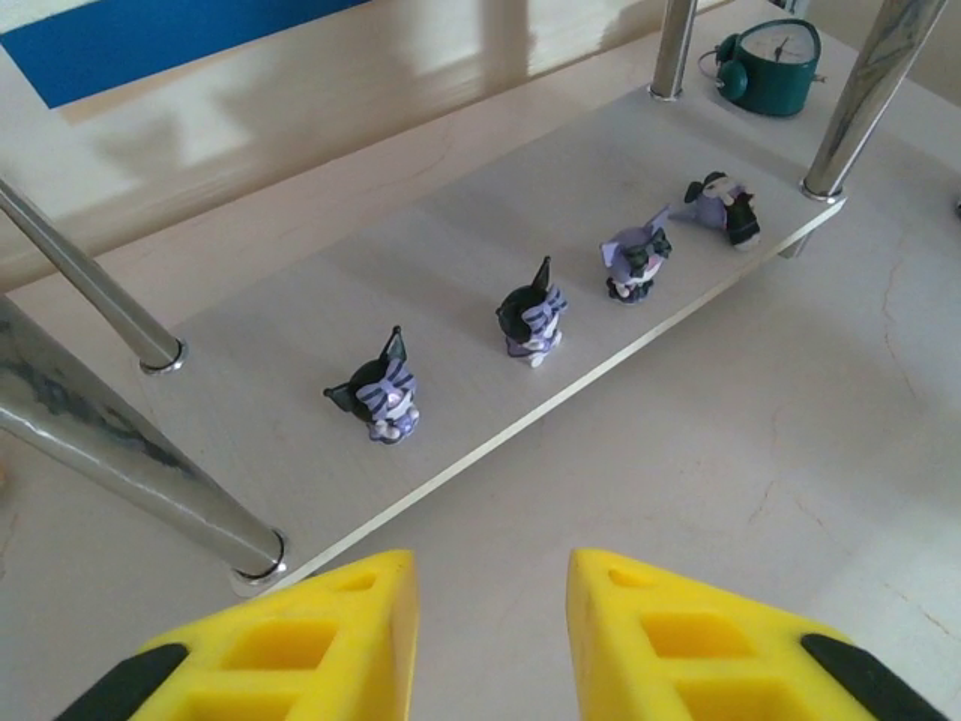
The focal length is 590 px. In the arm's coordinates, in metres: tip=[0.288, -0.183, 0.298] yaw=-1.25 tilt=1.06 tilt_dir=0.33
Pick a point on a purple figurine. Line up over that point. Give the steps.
Purple figurine: pixel (379, 391)
Going straight down, the gripper lands at: (509, 717)
Gap right in the picture ≈ -0.061 m
Gap up in the picture ≈ 0.138 m
Picture right, in the arm's axes = (cos(yaw), sin(yaw)) = (cos(-1.25), sin(-1.25)) = (0.315, -0.949)
Picture up, in the arm's axes = (-sin(yaw), cos(yaw)) = (0.949, 0.315)
Move = gap right × picture right + gap up × picture up = -0.061 × (0.315, -0.949) + 0.138 × (0.949, 0.315) = (0.112, 0.101) m
Goal = tip + move = (0.288, -0.183) + (0.112, 0.101) = (0.400, -0.082) m
Length of the move = √(0.112² + 0.101²) = 0.151 m
Lined up before moving (within 0.02 m)? 0.151 ≥ 0.02, so no
